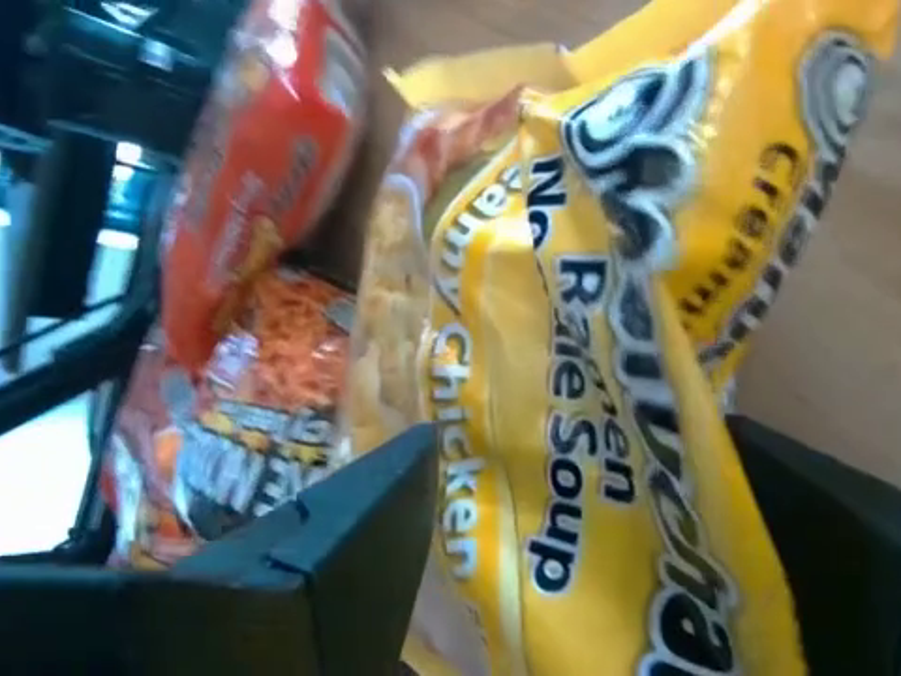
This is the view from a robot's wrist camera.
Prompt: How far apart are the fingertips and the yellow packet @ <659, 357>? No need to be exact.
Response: 0.04 m, roughly.

